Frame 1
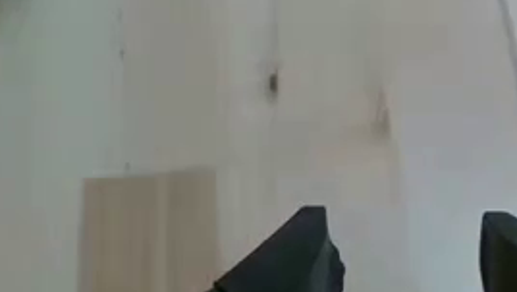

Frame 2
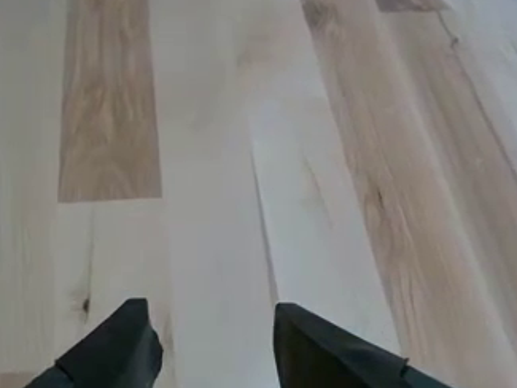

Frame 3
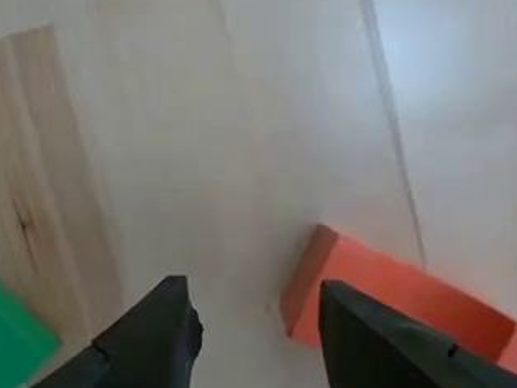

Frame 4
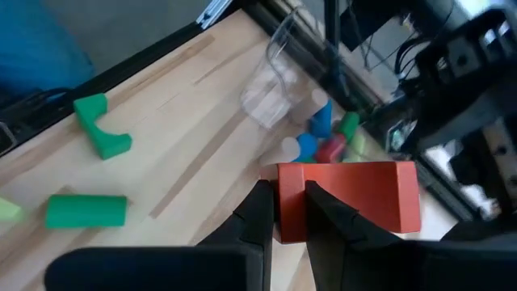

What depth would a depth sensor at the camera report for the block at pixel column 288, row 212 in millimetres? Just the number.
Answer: 94
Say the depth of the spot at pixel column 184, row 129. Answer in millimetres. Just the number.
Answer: 336
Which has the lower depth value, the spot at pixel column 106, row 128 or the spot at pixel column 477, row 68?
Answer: spot at pixel column 477, row 68
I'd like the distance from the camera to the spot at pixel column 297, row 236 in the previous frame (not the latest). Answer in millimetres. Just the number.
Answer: 164
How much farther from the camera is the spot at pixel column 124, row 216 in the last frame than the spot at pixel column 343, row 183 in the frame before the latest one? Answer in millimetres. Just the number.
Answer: 81
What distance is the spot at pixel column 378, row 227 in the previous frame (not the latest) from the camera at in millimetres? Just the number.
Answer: 164
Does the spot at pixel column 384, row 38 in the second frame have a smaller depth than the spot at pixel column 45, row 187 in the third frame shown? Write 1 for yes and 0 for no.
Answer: 0
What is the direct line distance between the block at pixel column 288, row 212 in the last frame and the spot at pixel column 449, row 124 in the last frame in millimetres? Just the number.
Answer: 107
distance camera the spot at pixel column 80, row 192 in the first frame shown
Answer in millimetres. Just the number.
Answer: 186
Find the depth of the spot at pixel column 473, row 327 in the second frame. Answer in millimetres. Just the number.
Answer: 217
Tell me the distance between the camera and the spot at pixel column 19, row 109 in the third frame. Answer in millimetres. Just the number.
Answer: 161
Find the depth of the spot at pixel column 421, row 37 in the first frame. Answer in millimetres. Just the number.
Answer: 192
